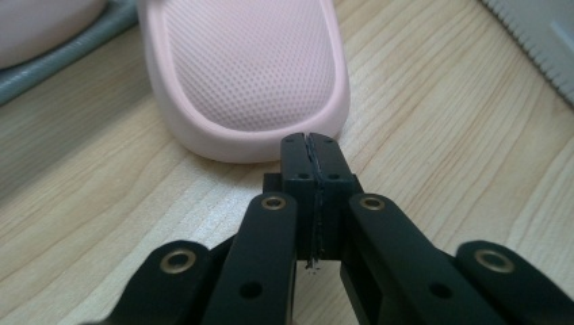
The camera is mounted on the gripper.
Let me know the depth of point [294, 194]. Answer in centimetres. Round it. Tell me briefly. Close to 8 cm.
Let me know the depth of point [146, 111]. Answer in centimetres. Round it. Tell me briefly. Close to 14 cm.
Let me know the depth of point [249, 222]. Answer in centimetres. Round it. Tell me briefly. Close to 7 cm.
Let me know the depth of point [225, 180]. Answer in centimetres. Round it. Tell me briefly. Close to 13 cm.
